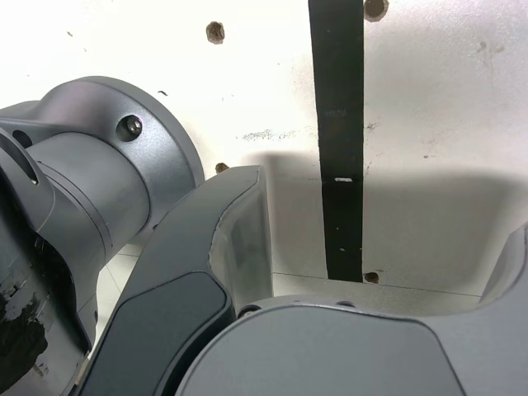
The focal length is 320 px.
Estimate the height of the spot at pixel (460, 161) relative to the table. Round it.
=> roughly 0.00 metres
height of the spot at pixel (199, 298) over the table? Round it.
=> roughly 0.10 metres
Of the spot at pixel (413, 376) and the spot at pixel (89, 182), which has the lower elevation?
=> the spot at pixel (89, 182)
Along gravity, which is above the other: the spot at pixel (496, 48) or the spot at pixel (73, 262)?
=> the spot at pixel (73, 262)
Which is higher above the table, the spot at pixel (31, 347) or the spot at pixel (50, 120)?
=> the spot at pixel (31, 347)
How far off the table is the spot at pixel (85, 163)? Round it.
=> roughly 0.04 metres
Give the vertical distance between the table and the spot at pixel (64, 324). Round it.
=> roughly 0.09 metres
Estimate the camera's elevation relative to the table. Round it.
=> roughly 0.14 metres
